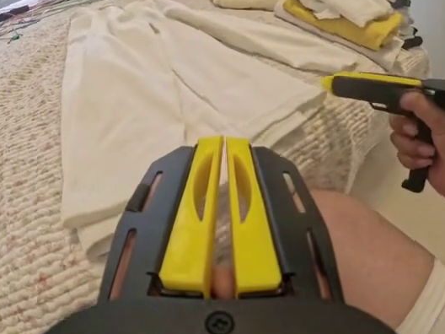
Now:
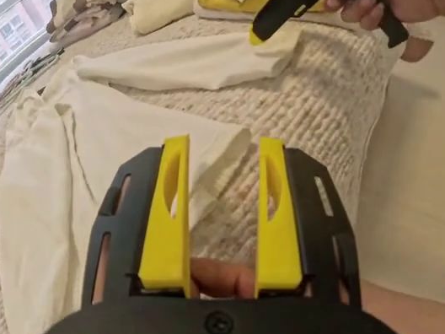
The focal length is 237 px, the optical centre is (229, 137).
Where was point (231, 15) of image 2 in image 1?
[304, 25]
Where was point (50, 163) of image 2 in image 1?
[147, 62]
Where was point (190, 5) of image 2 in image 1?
[271, 3]
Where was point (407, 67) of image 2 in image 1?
hidden
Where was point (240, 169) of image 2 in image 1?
[316, 114]
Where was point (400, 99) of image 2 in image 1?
[389, 150]
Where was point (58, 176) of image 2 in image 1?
[158, 73]
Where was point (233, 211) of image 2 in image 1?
[309, 134]
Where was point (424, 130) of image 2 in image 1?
[400, 180]
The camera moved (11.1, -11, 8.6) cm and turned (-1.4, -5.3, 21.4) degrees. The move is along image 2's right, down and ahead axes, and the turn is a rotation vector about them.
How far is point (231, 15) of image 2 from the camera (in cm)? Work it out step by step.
Same point in image 1: (304, 25)
Lens distortion: too large to triangulate
Depth ~ 41.1 cm
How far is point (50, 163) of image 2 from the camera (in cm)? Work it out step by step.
Same point in image 1: (147, 62)
Lens distortion: too large to triangulate
Depth ~ 26.6 cm
